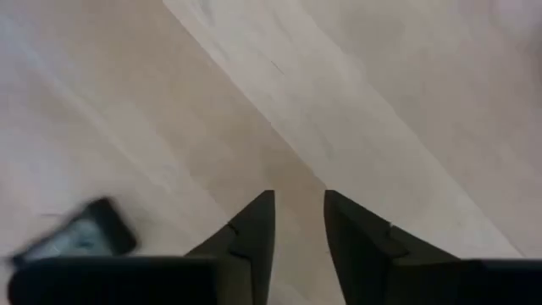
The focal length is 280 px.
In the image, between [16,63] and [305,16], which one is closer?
[305,16]

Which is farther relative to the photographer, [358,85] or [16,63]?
[16,63]

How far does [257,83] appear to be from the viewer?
0.131 metres

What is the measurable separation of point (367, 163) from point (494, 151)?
55 millimetres

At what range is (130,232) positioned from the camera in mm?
149

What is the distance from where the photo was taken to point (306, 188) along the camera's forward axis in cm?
13.4

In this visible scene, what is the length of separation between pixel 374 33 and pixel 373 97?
0.028m

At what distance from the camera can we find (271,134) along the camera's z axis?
133 millimetres

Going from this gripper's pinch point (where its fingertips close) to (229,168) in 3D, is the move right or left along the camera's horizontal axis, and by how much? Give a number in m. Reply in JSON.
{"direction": "left", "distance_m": 0.031}

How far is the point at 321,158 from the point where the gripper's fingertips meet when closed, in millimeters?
31

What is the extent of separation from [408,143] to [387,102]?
2.1cm

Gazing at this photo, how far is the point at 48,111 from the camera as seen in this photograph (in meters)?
0.148

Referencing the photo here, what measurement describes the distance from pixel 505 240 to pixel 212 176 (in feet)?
0.461

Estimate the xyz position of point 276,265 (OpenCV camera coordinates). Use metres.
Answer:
(0.003, 0.057, 0.142)

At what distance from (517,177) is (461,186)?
23mm

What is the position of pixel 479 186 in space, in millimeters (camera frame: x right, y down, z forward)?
(94, 15, 123)

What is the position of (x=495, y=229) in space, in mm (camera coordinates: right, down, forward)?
(103, 34, 124)

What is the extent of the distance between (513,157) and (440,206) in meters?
0.037

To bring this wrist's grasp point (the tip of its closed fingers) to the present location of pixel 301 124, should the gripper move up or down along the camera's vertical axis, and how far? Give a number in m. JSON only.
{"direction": "up", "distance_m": 0.033}

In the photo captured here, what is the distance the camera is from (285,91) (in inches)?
5.10

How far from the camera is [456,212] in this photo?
126 mm

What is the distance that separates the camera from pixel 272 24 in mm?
126

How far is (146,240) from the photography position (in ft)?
0.493

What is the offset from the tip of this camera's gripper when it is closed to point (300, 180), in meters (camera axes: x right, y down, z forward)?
(0.003, -0.006, 0.025)
